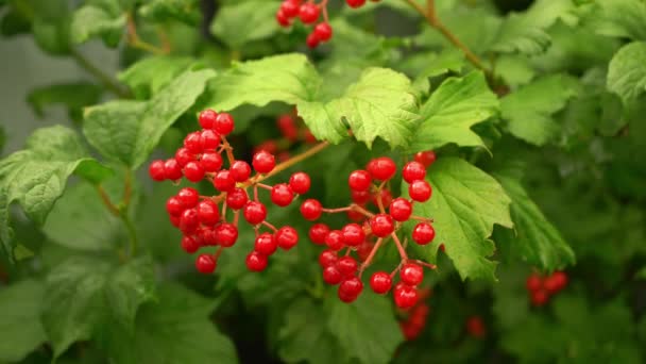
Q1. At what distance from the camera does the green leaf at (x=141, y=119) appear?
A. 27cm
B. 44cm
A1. B. 44cm

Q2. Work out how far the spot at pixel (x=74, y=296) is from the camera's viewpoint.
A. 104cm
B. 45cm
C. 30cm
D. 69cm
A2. B. 45cm

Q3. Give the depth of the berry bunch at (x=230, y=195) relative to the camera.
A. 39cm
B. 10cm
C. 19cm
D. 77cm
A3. A. 39cm

